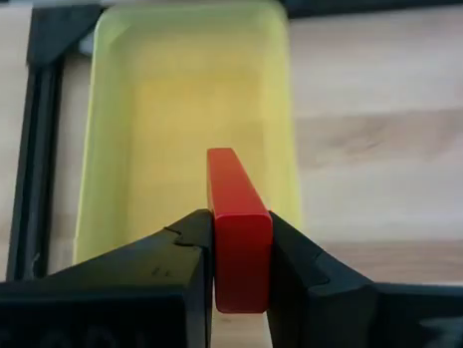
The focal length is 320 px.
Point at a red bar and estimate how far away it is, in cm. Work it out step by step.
Pixel: (231, 204)
Opposite edges: (214, 232), (272, 227)
Size in the image = sqrt((272 - 214)**2 + (232 - 227)**2) = 58 px
Real size ~ 1.4 cm
Depth = focal length * real size / size in the image = 320 * 1.4 / 58 = 7.7 cm
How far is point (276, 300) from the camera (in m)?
0.061
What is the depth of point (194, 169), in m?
0.257
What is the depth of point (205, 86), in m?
0.274
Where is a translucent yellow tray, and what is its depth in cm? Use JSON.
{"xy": [169, 89], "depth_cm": 27.5}
